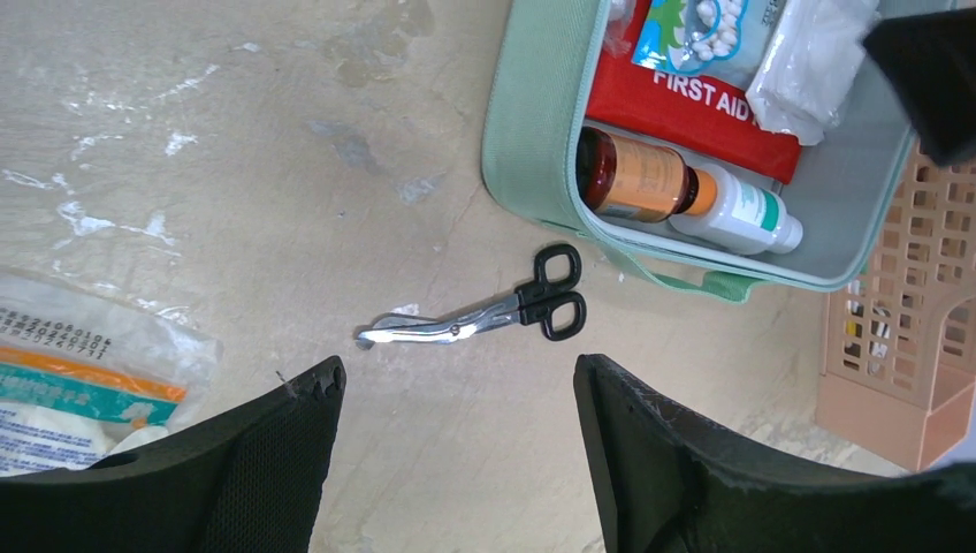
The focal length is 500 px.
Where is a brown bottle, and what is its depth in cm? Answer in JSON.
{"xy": [639, 184], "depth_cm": 25.9}
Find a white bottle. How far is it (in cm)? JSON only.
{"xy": [747, 224], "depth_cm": 30.5}
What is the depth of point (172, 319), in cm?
22.4
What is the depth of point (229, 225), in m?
0.225
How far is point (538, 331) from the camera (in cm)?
31.8
